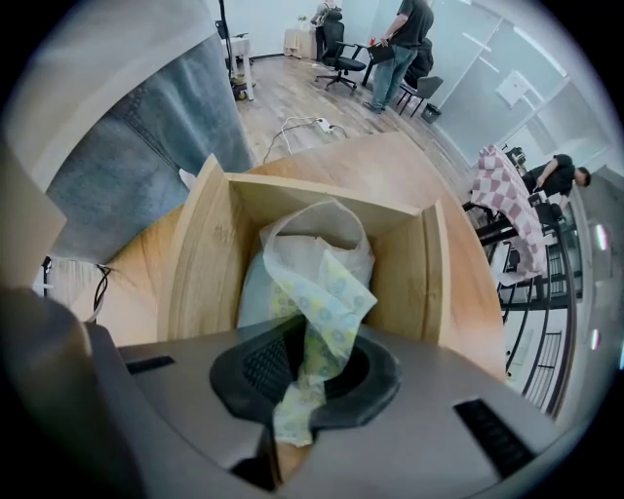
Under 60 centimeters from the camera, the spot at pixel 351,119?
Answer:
No.
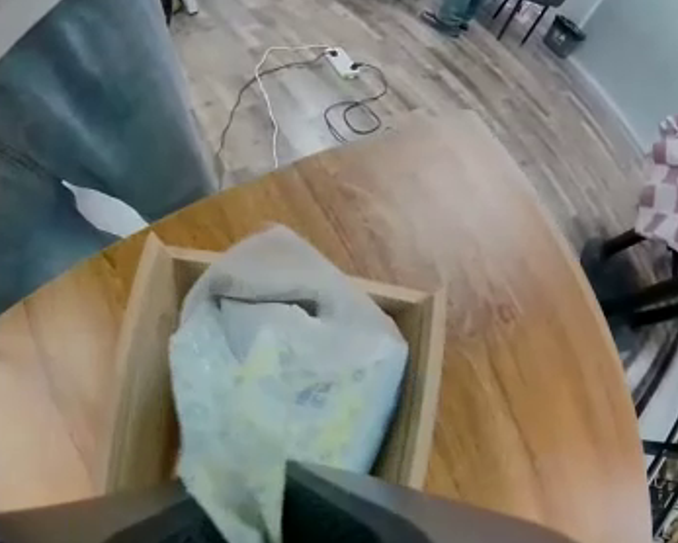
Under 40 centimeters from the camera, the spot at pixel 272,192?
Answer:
Yes.
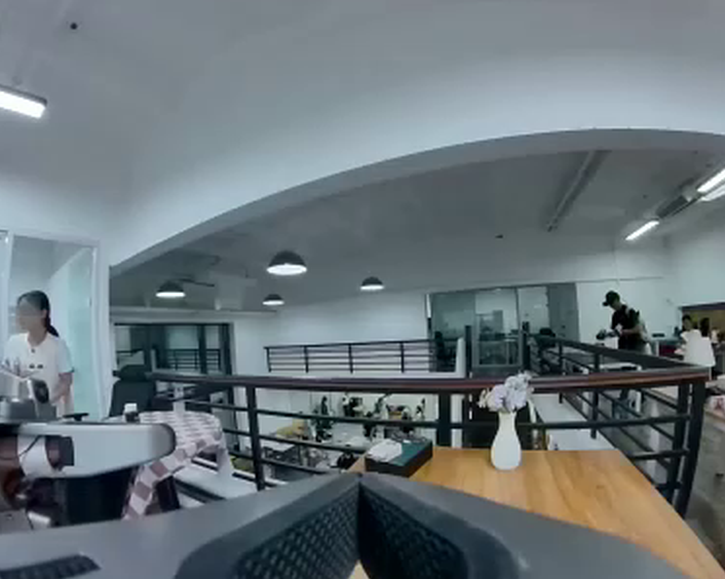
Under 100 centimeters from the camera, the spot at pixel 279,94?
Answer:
No.
